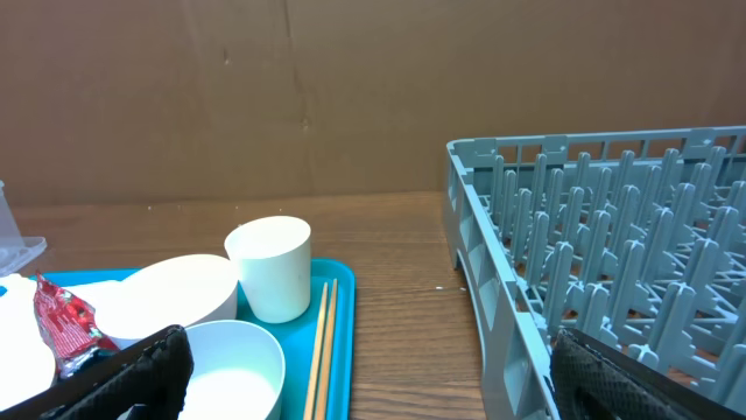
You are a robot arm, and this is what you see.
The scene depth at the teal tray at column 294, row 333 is 35.4 centimetres.
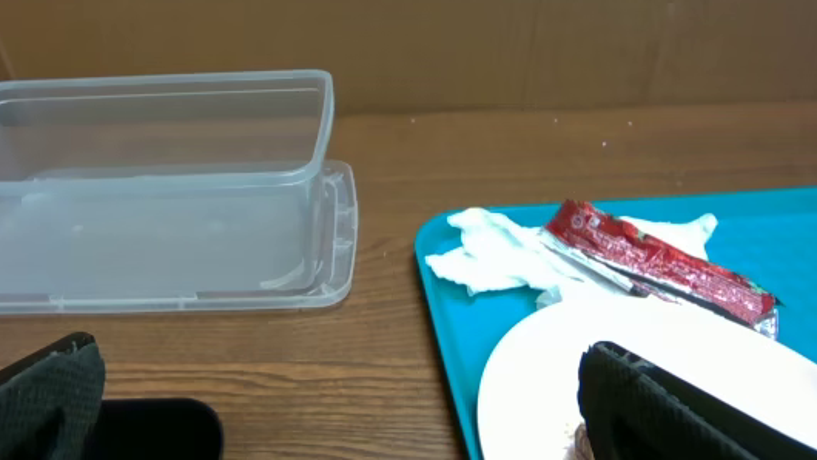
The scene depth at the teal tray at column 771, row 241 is 37.1 centimetres.
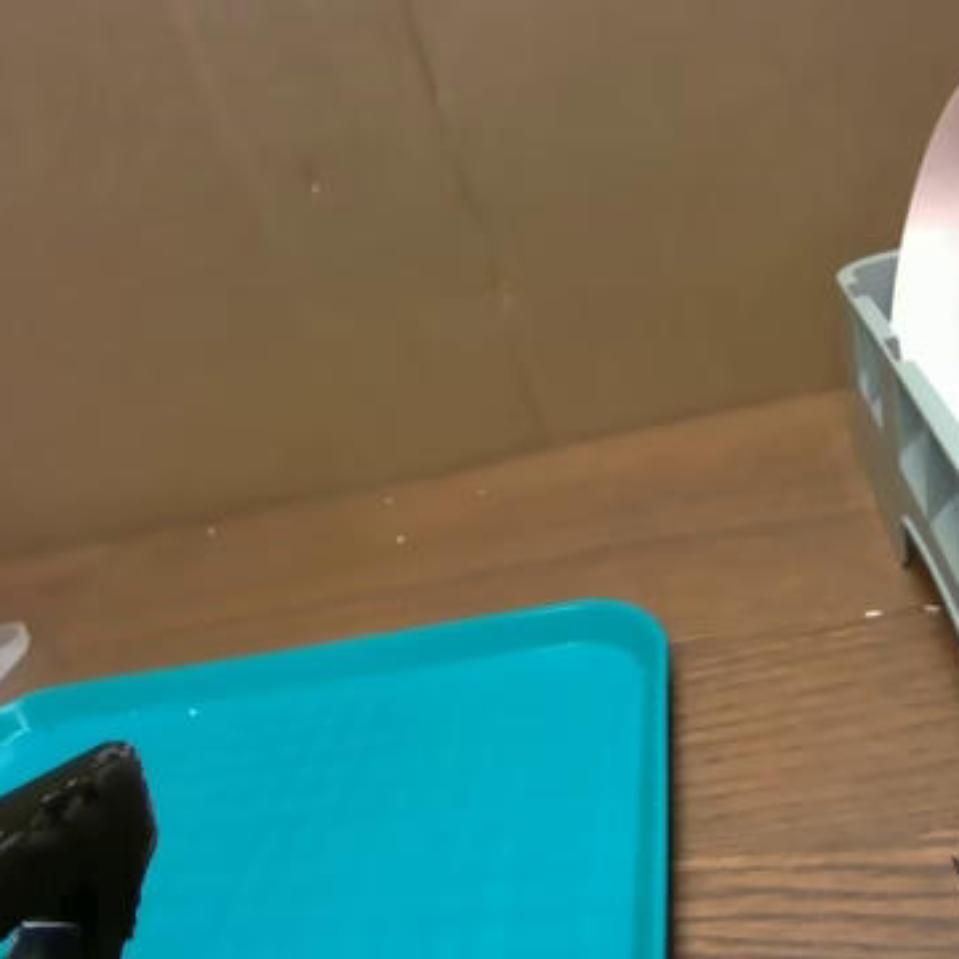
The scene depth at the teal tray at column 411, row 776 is 37.6 centimetres.
